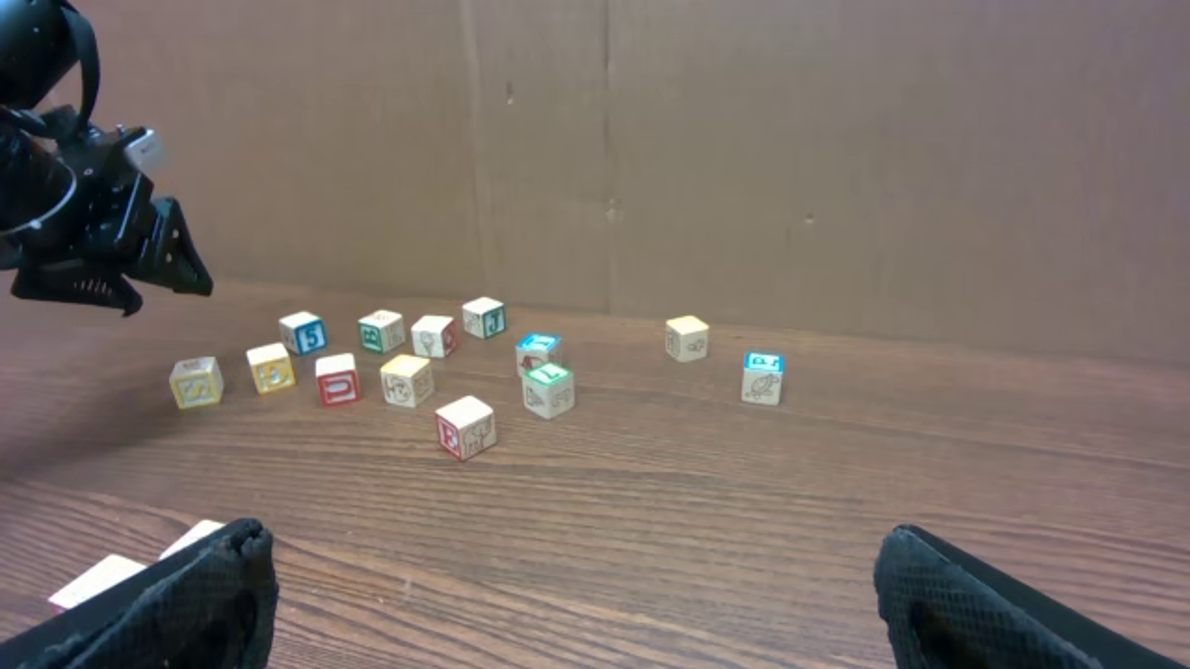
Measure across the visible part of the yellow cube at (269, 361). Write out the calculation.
Physical span ≈ 3.9 cm
Edge pixels: (264, 345), (277, 388)
Span in the image = sqrt((277 - 264)^2 + (388 - 345)^2) = 45 px
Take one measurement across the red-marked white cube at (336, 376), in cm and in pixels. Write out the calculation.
Physical span ≈ 4.0 cm
Edge pixels: (332, 355), (342, 403)
Span in the image = sqrt((342 - 332)^2 + (403 - 355)^2) = 49 px
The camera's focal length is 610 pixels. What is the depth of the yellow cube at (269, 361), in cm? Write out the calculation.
Depth = focal length * physical span / span in the image = 610 * 3.9 / 45 = 52.9 cm
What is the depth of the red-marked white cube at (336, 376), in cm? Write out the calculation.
Depth = focal length * physical span / span in the image = 610 * 4.0 / 49 = 49.8 cm
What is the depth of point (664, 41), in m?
0.526
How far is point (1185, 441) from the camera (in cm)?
42.1
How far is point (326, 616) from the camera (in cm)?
30.6
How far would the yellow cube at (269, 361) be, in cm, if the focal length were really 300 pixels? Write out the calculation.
Depth = focal length * physical span / span in the image = 300 * 3.9 / 45 = 26.0 cm
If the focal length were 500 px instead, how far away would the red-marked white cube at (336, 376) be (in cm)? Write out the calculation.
Depth = focal length * physical span / span in the image = 500 * 4.0 / 49 = 40.8 cm
